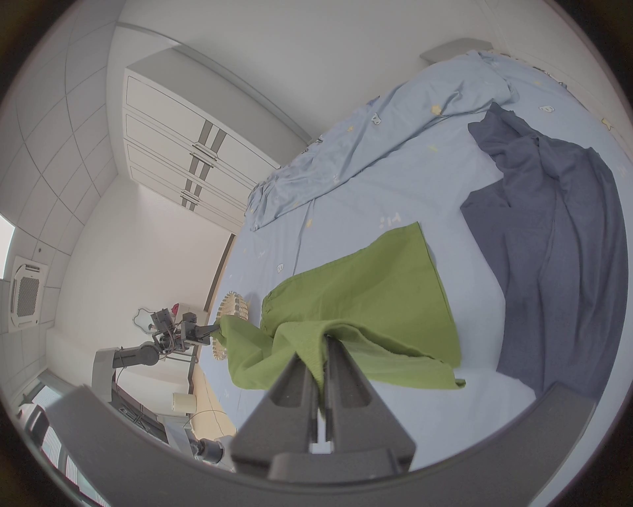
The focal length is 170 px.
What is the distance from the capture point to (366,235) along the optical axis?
387mm

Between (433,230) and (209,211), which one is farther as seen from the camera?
(209,211)

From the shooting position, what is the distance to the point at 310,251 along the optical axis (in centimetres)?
51.7

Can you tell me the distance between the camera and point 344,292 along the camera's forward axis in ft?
1.06

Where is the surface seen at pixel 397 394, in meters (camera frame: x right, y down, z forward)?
(0.126, 0.217, 0.201)

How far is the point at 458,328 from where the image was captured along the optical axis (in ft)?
0.61

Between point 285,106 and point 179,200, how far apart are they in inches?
68.61

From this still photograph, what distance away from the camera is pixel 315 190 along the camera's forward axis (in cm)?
63.5

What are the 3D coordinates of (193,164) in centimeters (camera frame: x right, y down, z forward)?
(-111.9, -81.5, 123.9)

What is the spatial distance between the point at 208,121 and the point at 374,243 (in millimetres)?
1344

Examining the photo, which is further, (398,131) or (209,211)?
(209,211)

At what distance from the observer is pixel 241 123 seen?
0.99 meters

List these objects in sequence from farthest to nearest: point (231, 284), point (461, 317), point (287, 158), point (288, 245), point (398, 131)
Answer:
1. point (287, 158)
2. point (231, 284)
3. point (288, 245)
4. point (398, 131)
5. point (461, 317)

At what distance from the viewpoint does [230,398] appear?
488 mm

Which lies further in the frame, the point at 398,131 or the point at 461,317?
the point at 398,131

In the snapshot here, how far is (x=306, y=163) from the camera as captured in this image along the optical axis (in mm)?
742

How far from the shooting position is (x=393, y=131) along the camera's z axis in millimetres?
407

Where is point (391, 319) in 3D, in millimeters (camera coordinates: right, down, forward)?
(126, 108, 261)

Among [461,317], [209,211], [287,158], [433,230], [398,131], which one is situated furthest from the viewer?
[209,211]

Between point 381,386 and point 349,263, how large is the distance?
236mm

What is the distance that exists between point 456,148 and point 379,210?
0.24m

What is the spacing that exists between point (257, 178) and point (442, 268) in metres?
1.48

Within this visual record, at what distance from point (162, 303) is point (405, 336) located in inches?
139.85
